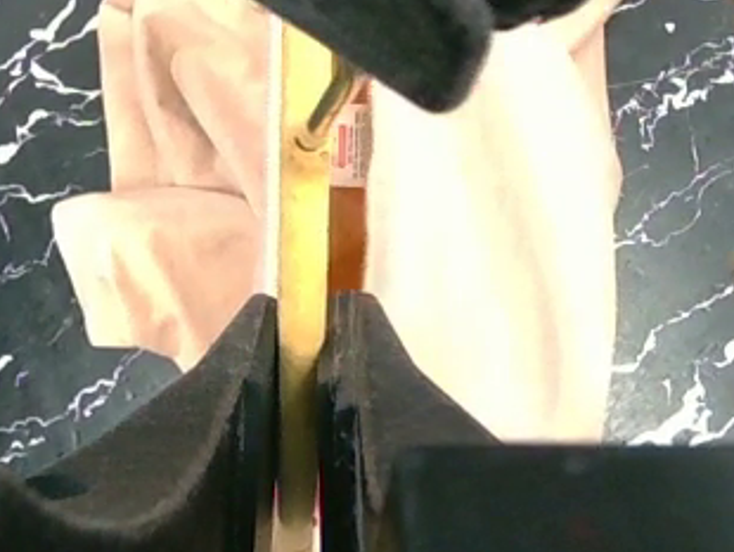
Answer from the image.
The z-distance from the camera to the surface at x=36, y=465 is 0.47 m.
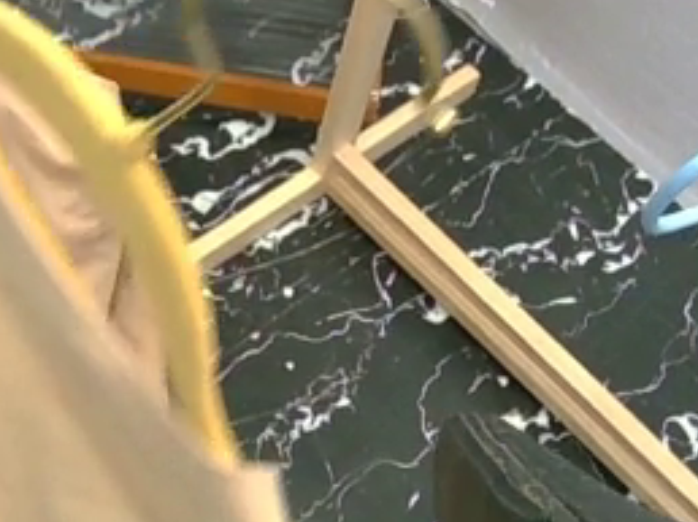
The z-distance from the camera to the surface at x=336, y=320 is 0.63 m.
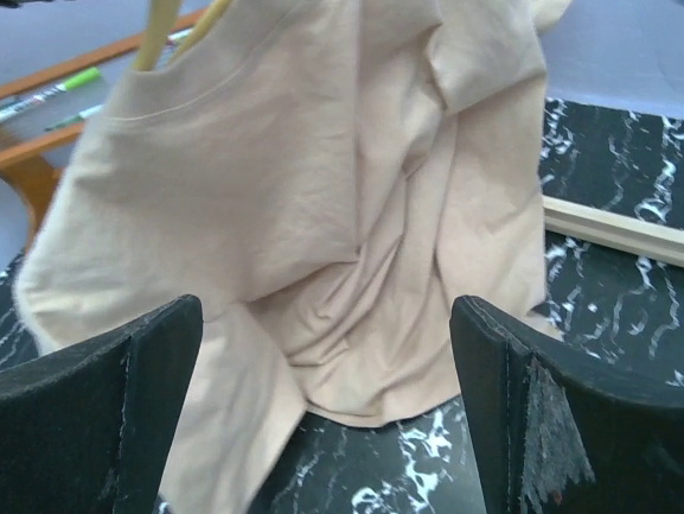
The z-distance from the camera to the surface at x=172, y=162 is 0.23 m.
